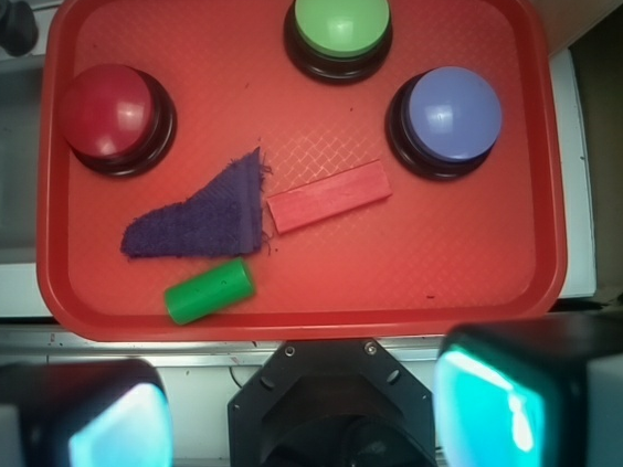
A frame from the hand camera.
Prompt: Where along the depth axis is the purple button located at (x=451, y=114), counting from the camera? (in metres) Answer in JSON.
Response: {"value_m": 0.262}

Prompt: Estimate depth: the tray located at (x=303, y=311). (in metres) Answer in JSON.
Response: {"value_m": 0.280}

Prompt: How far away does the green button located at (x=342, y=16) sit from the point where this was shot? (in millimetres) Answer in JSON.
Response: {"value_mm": 269}

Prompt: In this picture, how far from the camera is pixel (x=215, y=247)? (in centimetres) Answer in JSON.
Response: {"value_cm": 27.3}

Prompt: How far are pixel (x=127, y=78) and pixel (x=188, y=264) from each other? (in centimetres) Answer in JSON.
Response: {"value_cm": 14.2}

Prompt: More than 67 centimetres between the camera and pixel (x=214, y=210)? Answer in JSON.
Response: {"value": false}

